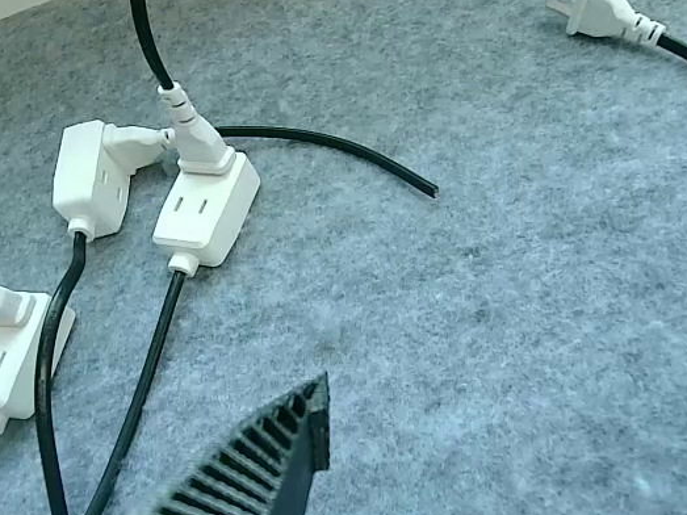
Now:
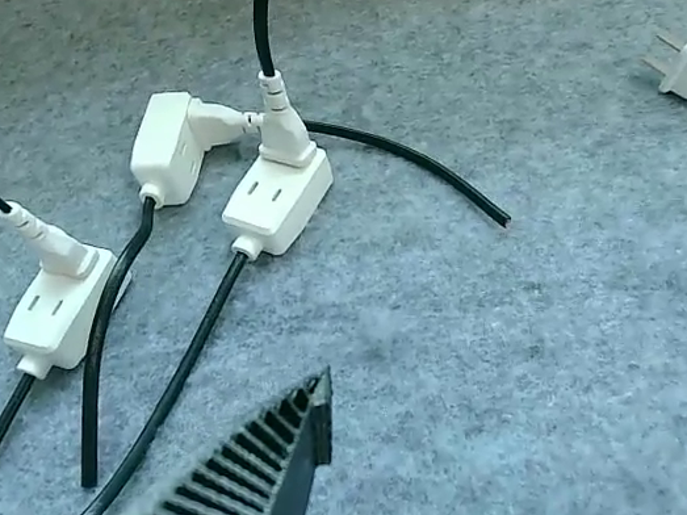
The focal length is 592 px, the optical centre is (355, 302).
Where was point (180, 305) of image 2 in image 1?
[128, 334]
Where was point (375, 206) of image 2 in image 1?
[305, 200]
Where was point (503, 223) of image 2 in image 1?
[432, 194]
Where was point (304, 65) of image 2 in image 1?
[216, 71]
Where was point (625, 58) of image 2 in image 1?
[531, 7]
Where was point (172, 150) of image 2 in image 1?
[92, 180]
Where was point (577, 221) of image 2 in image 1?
[505, 178]
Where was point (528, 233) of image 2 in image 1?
[459, 198]
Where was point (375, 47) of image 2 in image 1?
[284, 41]
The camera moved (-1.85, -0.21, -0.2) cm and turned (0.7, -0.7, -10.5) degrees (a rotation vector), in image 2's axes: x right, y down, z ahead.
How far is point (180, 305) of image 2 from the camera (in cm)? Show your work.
Match in image 1: (128, 334)
Lens distortion: small
Corrected for the turn = (128, 334) rotated by (-0.7, 0.7, 10.5) degrees = (133, 300)
Disparity in x = 133 - 180 = -47 px
Pixels from centre = 133 - 355 = -222 px
Depth = (focal length · move right - pixels from centre · move ahead) / disparity = (592 · (-1.85) - (-222) · (-0.2)) / (-47) = (-1095.2 - 44.4) / (-47) = -1139.6 / (-47) = 24.2 cm
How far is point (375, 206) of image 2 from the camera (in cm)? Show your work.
Match in image 1: (305, 200)
Lens distortion: small
Corrected for the turn = (305, 200) rotated by (-0.7, 0.7, 10.5) degrees = (331, 201)
Disparity in x = 331 - 375 = -44 px
Pixels from centre = 331 - 355 = -24 px
Depth = (focal length · move right - pixels from centre · move ahead) / disparity = (592 · (-1.85) - (-24) · (-0.2)) / (-44) = (-1095.2 - 4.8) / (-44) = -1100 / (-44) = 25.0 cm
